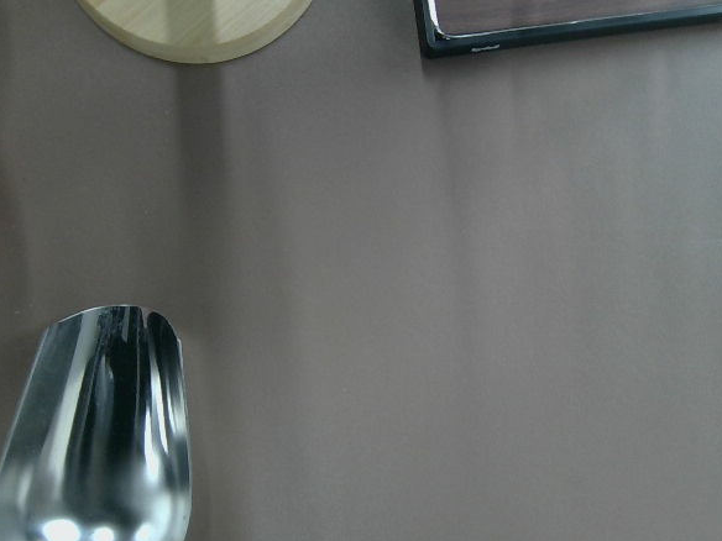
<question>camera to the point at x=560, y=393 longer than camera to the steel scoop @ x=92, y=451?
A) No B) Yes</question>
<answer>B)</answer>
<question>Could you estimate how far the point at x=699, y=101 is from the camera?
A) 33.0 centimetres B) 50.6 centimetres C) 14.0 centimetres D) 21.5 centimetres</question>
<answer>A)</answer>
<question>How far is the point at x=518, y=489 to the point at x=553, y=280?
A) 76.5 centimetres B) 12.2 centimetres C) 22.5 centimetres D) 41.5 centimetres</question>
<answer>B)</answer>
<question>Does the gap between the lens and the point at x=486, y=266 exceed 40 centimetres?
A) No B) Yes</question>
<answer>A)</answer>
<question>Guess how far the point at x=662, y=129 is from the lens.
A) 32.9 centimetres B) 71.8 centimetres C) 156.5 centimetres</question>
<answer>A)</answer>
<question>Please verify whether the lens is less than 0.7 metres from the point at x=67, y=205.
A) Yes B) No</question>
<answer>A)</answer>
